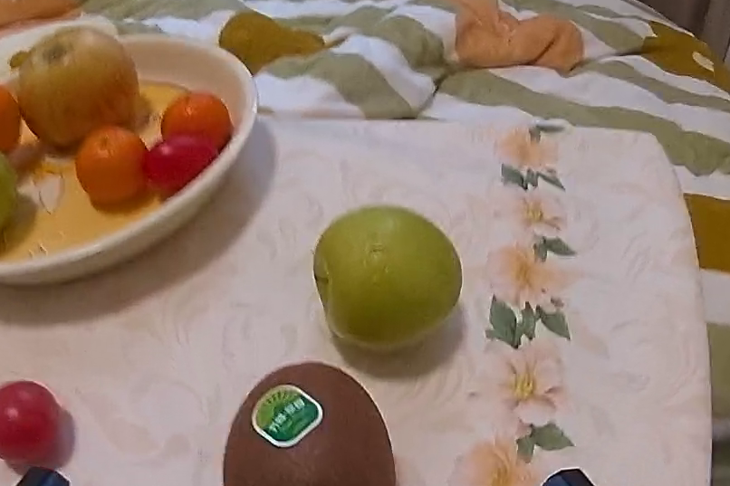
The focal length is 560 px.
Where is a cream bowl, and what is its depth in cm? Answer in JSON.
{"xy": [84, 267], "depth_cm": 22.2}
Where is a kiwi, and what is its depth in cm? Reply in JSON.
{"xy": [308, 462], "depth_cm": 15.2}
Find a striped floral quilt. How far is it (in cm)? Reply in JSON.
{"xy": [392, 27], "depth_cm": 63.6}
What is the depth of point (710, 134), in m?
0.573
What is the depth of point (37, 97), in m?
0.258
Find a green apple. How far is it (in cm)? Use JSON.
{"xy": [388, 276], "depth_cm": 18.7}
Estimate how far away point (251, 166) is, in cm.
28.5
